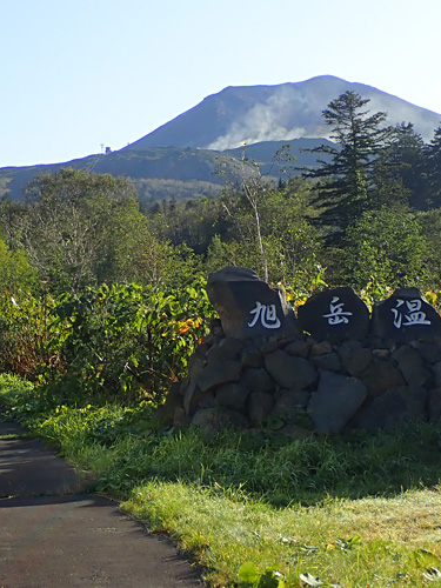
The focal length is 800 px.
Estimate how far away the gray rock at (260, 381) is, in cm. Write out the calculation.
Edge pixels: (240, 380), (274, 383)
Real size ~ 35.7 cm
Size in the image = sqrt((274 - 240)**2 + (383 - 380)**2) = 34 px
Distance = focal length * real size / size in the image = 800 * 35.7 / 34 = 840.0 cm
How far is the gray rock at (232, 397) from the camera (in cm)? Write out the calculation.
Edge pixels: (215, 396), (248, 396)
Real size ~ 33.5 cm
Size in the image = 248 - 215 = 33 px
Distance = focal length * real size / size in the image = 800 * 33.5 / 33 = 812.1 cm
